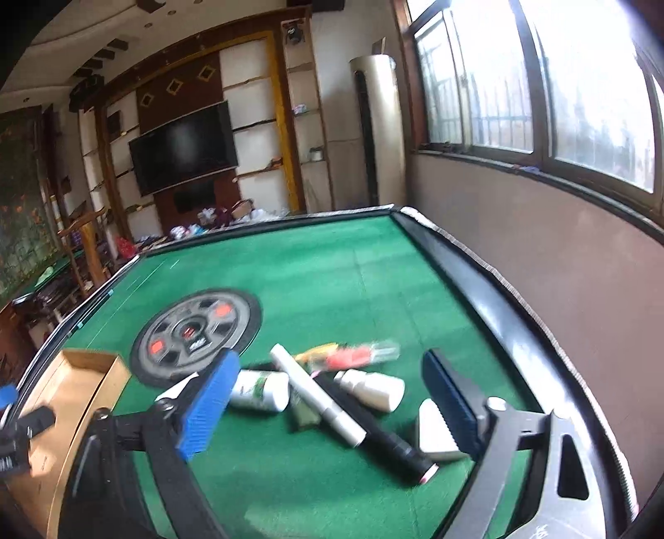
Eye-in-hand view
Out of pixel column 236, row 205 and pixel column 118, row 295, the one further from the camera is pixel column 236, row 205.
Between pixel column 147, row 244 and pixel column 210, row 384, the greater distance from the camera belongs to pixel column 147, row 244.
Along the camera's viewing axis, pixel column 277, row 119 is 1.98 m out.
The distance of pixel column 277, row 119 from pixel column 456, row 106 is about 1.54 m.
